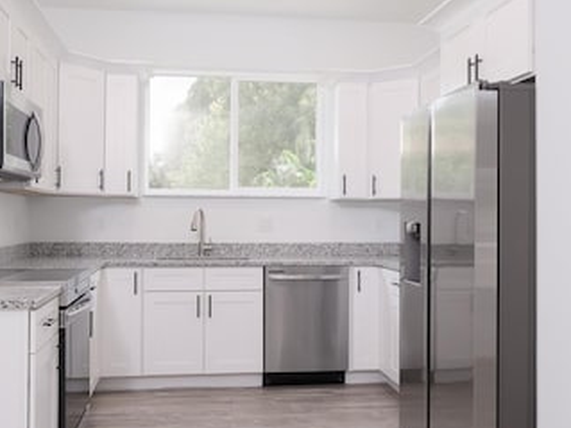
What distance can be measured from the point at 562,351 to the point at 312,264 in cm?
232

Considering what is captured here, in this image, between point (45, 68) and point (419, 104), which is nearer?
point (45, 68)

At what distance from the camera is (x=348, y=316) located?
16.1 ft

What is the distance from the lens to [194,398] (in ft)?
14.9

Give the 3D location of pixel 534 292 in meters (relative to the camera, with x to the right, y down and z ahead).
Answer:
(1.00, 0.32, 2.70)

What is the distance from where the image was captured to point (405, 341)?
3.58 meters

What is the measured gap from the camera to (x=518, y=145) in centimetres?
270

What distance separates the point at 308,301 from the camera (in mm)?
4845

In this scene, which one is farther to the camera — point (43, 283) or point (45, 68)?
point (45, 68)

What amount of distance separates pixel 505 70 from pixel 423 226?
2.72ft

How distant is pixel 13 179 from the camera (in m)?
3.35

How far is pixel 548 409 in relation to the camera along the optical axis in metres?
2.69

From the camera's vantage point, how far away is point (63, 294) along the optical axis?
301 centimetres

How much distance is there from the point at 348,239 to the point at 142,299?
1.76 metres

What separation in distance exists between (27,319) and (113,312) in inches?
87.2

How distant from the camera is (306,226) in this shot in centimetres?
550

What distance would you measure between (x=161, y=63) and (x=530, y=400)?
3.79 metres

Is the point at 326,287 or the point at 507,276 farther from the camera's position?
the point at 326,287

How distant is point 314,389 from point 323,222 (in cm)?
137

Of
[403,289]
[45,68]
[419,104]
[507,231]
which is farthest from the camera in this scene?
[419,104]

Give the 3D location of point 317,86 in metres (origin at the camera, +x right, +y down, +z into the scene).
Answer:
(0.27, -1.05, 5.58)

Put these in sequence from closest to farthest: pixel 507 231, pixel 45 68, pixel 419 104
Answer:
pixel 507 231
pixel 45 68
pixel 419 104

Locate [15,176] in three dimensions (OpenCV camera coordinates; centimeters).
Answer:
(-129, -18, 326)
